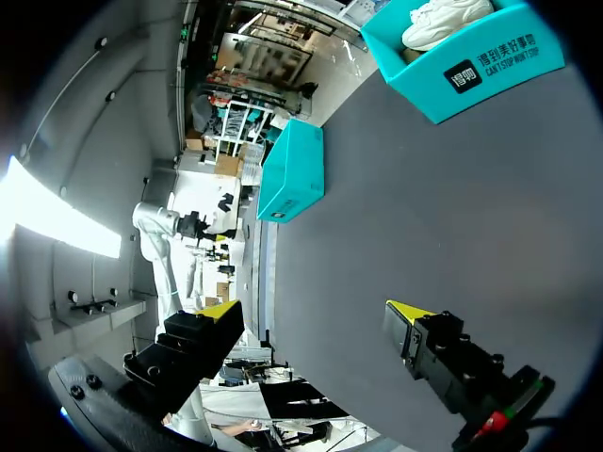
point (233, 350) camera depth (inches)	72.0
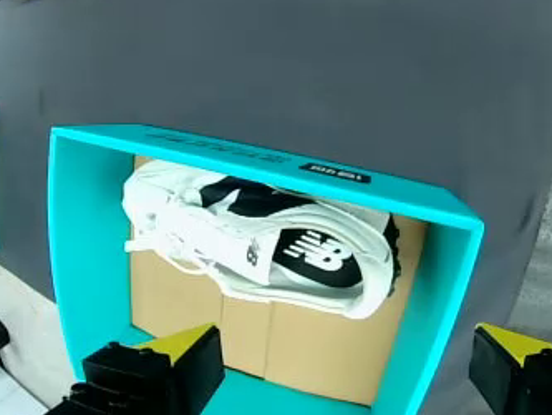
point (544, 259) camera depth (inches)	12.0
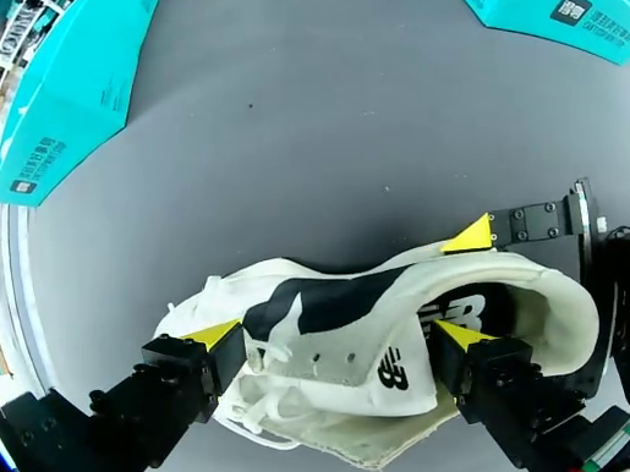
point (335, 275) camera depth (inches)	7.2
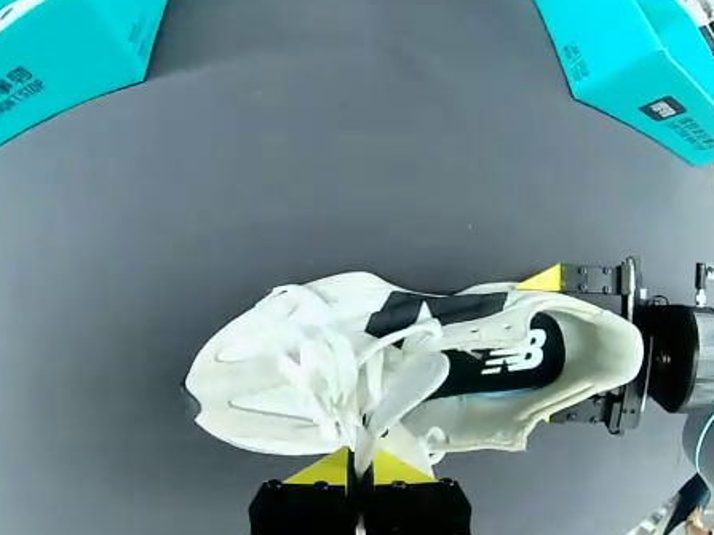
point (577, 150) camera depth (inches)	11.3
